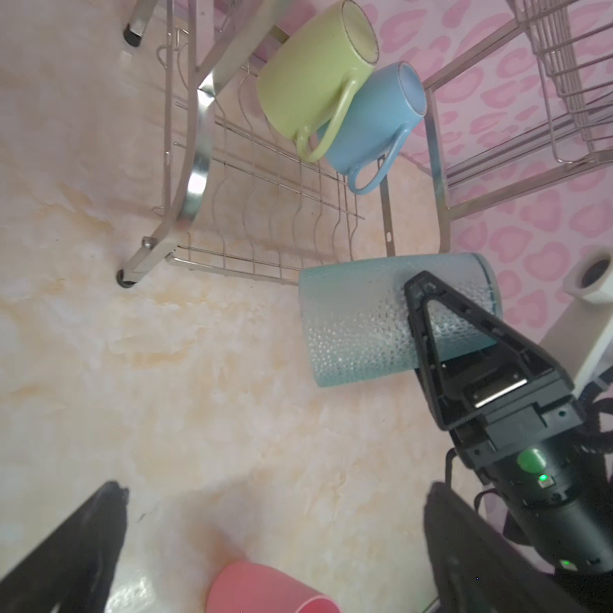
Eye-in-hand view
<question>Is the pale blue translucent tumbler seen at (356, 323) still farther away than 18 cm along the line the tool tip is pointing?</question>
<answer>no</answer>
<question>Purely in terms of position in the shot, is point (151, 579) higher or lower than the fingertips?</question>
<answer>In the shot, point (151, 579) appears lower than the fingertips.</answer>
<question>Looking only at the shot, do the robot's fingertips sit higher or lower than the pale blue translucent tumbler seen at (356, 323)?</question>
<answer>The robot's fingertips are lower in the shot.</answer>
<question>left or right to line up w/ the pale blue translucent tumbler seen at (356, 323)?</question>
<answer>Relative to my fingers, the pale blue translucent tumbler seen at (356, 323) is on my right.</answer>
